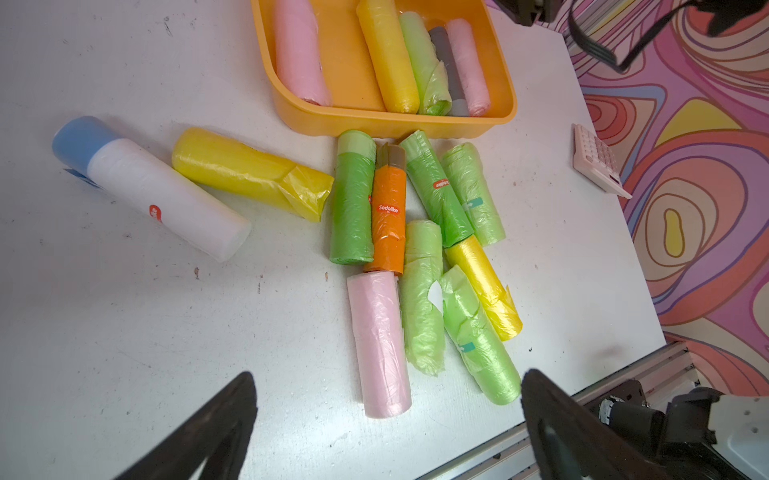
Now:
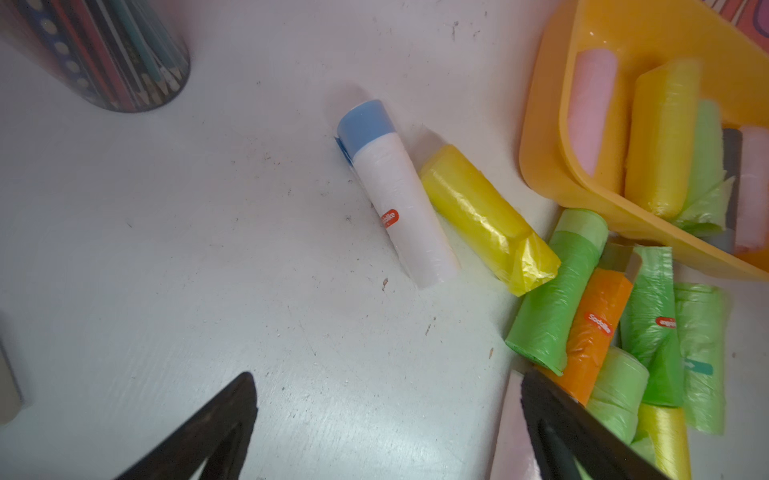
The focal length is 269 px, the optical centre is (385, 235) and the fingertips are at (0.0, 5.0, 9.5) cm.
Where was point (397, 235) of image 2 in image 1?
[172, 225]
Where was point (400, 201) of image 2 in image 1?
[153, 195]
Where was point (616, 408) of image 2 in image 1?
[420, 260]
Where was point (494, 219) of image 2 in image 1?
[255, 171]
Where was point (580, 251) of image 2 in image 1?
[352, 163]
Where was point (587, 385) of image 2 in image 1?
[397, 256]
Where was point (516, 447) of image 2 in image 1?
[366, 331]
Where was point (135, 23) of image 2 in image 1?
out of view
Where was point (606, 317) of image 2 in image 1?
[391, 201]
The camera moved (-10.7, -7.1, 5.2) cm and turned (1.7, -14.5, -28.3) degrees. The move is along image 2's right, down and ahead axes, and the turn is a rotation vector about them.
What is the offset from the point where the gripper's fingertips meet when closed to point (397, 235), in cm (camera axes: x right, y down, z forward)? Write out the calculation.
Match in image 1: (172, 225)
Lens distortion: small
With the camera's turn undone = (172, 225) rotated by (-1.7, 14.5, 28.3) degrees = (287, 163)
Parallax in x = 287 - 397 = -110 px
Pixels from centre = 287 - 385 = -98 px
Depth = (focal length * move right - pixels from centre * move ahead) / parallax = (269 * (-10.7) - (-98) * 5.2) / (-110) = (-2878.3 - (-509.6)) / (-110) = -2368.7 / (-110) = 21.5 cm
Right of the camera = (x - centre x) * depth / focal length = (397 - 385) * 21.5 / 269 = 1.0 cm
Down from the camera = (y - centre y) * depth / focal length = (235 - 235) * 21.5 / 269 = 0.0 cm
From the fingertips = (right, down, depth) - fingertips = (1.0, 0.0, 21.5) - (0.0, 5.0, 9.5) = (1.0, -5.0, 12.0) cm
Between the fingers? no
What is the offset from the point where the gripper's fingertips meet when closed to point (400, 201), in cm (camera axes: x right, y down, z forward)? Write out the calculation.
Match in image 1: (153, 195)
Lens distortion: small
With the camera's turn undone = (153, 195) rotated by (-1.7, 14.5, 28.3) degrees = (287, 134)
Parallax in x = 287 - 400 = -113 px
Pixels from centre = 287 - 385 = -98 px
Depth = (focal length * move right - pixels from centre * move ahead) / parallax = (269 * (-10.7) - (-98) * 5.2) / (-113) = (-2878.3 - (-509.6)) / (-113) = -2368.7 / (-113) = 21.0 cm
Right of the camera ~ 1.2 cm
Down from the camera ~ -2.5 cm
From the fingertips = (right, down, depth) - fingertips = (1.2, -2.5, 21.0) - (0.0, 5.0, 9.5) = (1.2, -7.5, 11.5) cm
Between the fingers? no
